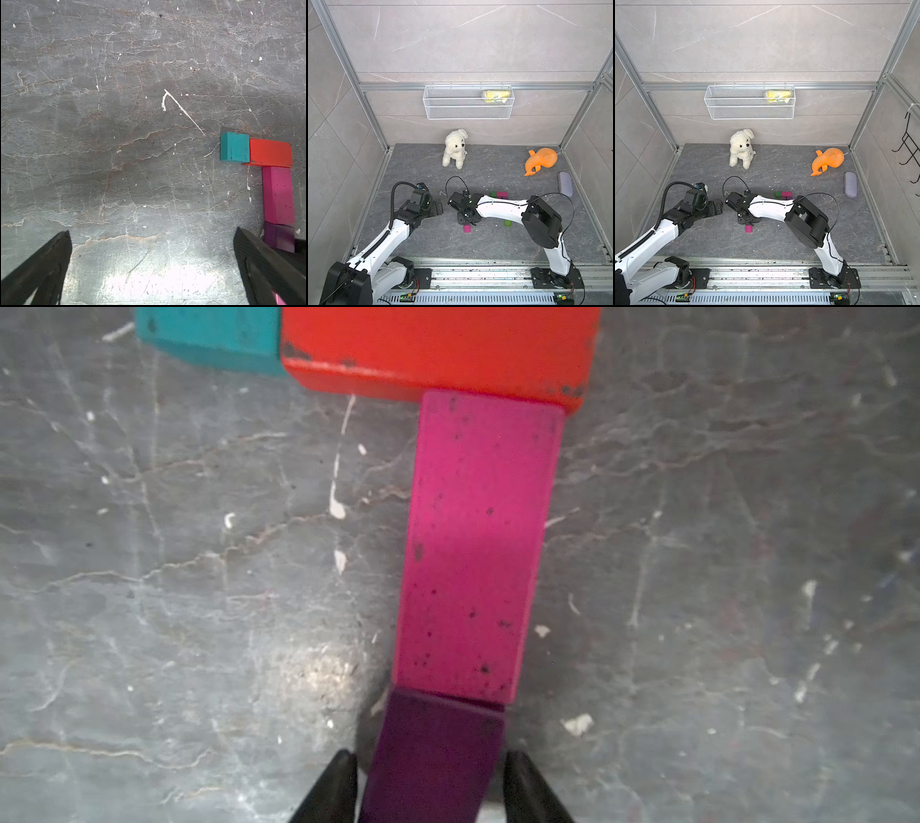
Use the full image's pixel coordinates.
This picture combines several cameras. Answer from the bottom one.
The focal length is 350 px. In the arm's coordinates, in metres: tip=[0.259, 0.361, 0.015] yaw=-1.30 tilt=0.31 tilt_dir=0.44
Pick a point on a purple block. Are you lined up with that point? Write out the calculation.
Purple block: at (428, 773)
Going straight down, the gripper lands at: (437, 766)
Offset right in the image ≈ -0.002 m
Offset up in the image ≈ 0.006 m
Image right, in the arm's axes = (cos(yaw), sin(yaw)) = (cos(-1.30), sin(-1.30)) = (0.267, -0.964)
Image up, in the arm's axes = (-sin(yaw), cos(yaw)) = (0.964, 0.267)
Move = offset right * image right + offset up * image up = -0.002 * (0.267, -0.964) + 0.006 * (0.964, 0.267) = (0.005, 0.004) m
Target = tip + move = (0.259, 0.361) + (0.005, 0.004) = (0.264, 0.365) m
Length of the move = sqrt(0.005^2 + 0.004^2) = 0.006 m
Lined up (within 0.02 m)? 0.006 < 0.02, so yes
